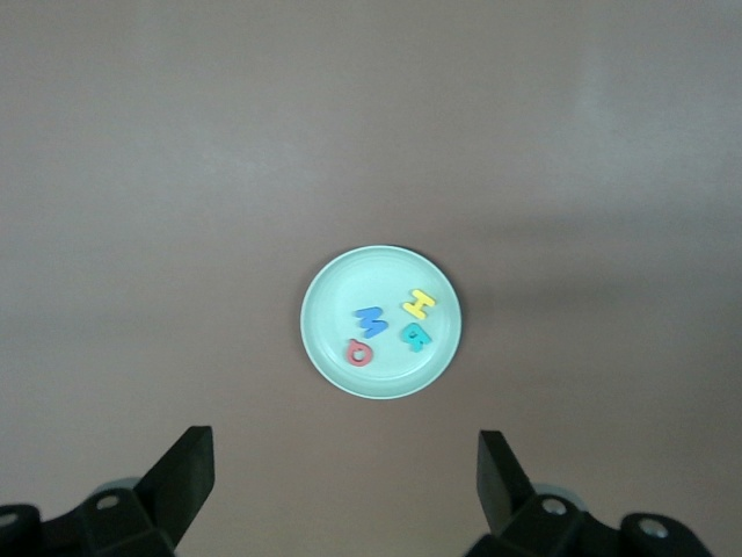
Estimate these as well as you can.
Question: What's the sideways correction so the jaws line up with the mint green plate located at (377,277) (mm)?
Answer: Approximately 13 millimetres right.

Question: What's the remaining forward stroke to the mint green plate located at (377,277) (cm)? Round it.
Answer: 41 centimetres ahead.

